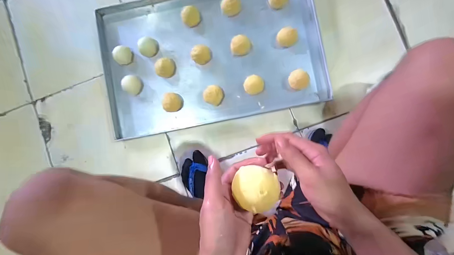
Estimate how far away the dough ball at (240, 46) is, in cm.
64.6
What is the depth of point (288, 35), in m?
0.61
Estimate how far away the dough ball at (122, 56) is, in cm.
68.7
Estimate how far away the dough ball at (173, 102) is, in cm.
64.2
